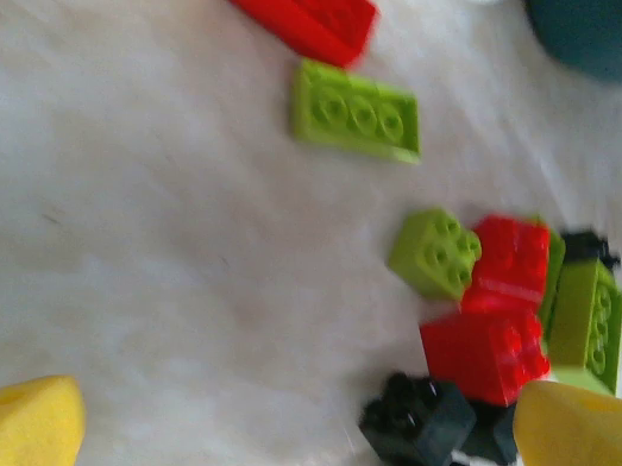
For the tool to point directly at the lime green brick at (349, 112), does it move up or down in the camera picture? Move the hand up.
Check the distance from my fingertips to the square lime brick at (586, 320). It's 20.0 cm.
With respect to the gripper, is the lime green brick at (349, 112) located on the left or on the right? The answer is right.
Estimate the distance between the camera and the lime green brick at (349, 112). About 20.2 cm.
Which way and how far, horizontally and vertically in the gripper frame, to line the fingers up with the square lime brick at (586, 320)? Go 14.4 cm to the right and 6.9 cm down.
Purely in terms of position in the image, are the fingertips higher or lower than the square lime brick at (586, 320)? In the image, the fingertips appear lower than the square lime brick at (586, 320).
